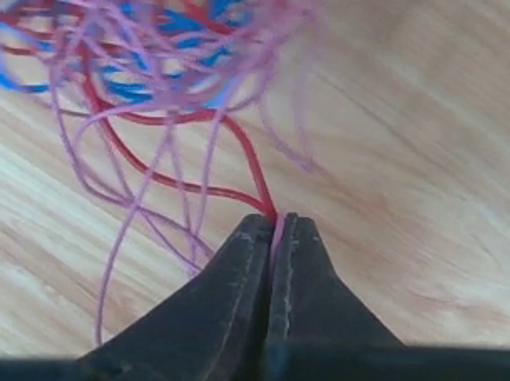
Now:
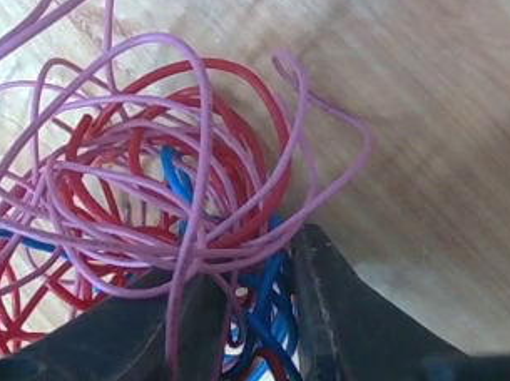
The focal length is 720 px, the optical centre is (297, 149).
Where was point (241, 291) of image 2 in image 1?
moved
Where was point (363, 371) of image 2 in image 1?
on the gripper
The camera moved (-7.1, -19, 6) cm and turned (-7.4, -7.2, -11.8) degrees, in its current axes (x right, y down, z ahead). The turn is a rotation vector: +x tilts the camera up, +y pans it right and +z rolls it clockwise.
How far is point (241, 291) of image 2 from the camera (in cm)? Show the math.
Same point in image 1: it moved, so can't triangulate
Depth ≈ 13.5 cm
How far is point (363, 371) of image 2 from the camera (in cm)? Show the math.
Same point in image 1: it moves with the camera, so can't triangulate
Depth ≈ 7.1 cm
